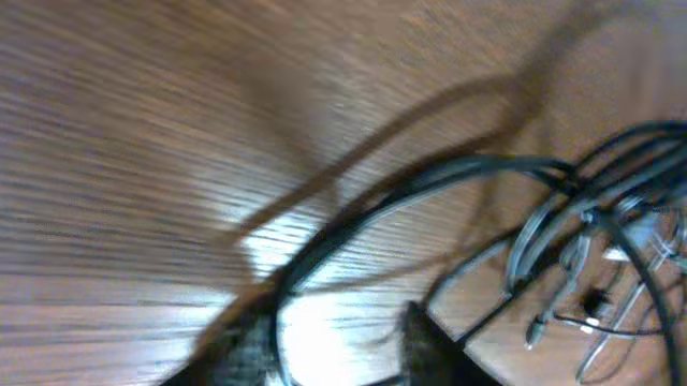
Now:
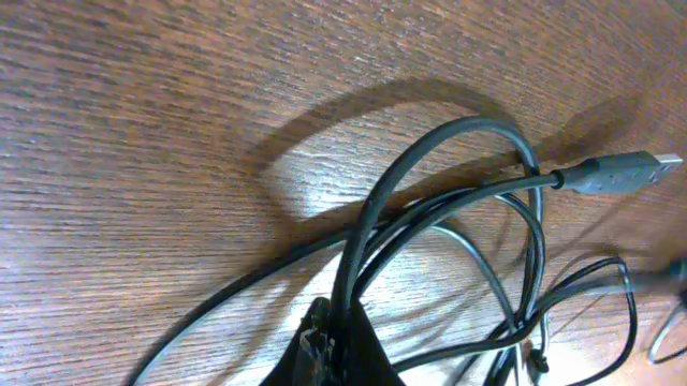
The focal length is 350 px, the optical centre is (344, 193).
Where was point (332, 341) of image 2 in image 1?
on the gripper
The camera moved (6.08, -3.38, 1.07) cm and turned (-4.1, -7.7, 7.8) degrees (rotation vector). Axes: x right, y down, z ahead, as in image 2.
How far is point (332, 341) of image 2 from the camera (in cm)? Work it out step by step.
Match in image 1: it moves with the camera, so can't triangulate
Estimated depth ≈ 7.0 cm
